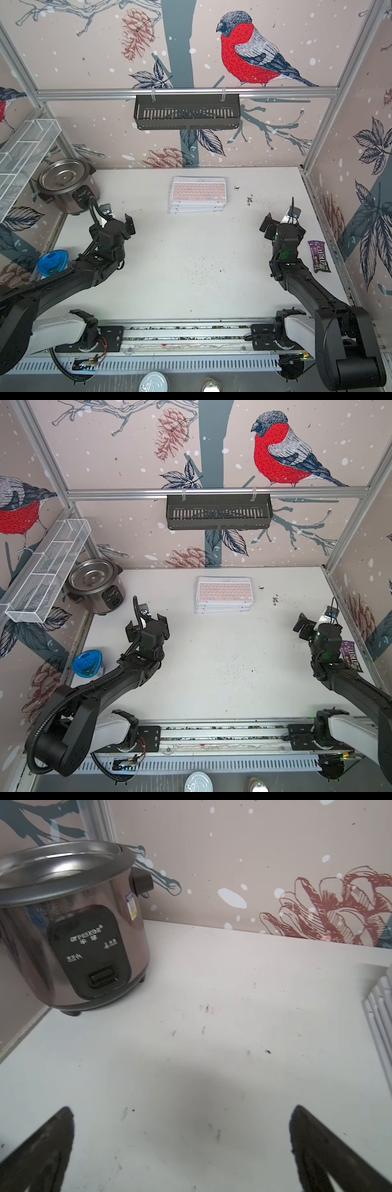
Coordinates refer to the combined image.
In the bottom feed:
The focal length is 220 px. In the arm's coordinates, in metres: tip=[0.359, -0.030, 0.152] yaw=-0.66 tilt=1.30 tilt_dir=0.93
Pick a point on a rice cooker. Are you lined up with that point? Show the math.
Rice cooker: pixel (58, 936)
Going straight down, the gripper lands at: (188, 1182)
Error right in the picture ≈ -0.123 m
Error up in the picture ≈ 0.162 m
Picture right, in the arm's axes = (cos(yaw), sin(yaw)) = (cos(-0.66), sin(-0.66)) = (0.790, -0.613)
Picture up, in the arm's axes = (-sin(yaw), cos(yaw)) = (0.613, 0.790)
Move = error right · picture right + error up · picture up = -0.123 · (0.790, -0.613) + 0.162 · (0.613, 0.790) = (0.002, 0.203) m
New position = tip + move = (0.359, -0.030) + (0.002, 0.203) = (0.361, 0.173) m
Length of the move = √(0.002² + 0.203²) = 0.203 m
Lined up (within 0.02 m)? 0.203 ≥ 0.02, so no
